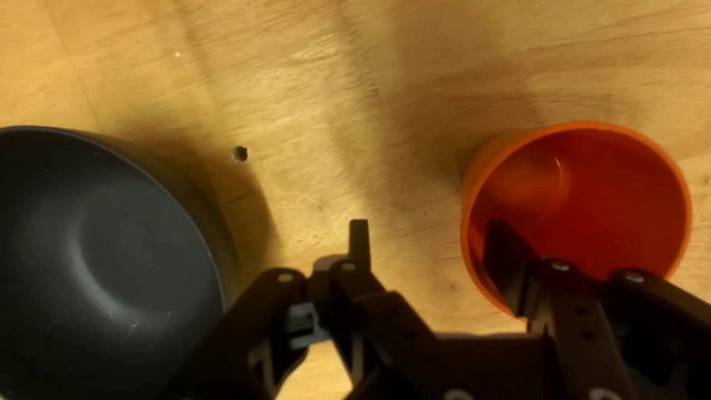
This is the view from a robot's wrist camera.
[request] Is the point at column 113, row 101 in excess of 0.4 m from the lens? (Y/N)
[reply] N.
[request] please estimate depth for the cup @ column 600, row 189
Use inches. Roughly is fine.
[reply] 7 in.
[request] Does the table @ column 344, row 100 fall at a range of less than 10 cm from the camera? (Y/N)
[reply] N.
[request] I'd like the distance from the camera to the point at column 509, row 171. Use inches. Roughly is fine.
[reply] 9 in.
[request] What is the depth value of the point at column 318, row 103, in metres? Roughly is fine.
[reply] 0.23 m.
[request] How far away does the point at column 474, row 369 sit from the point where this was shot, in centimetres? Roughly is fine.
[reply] 8 cm.
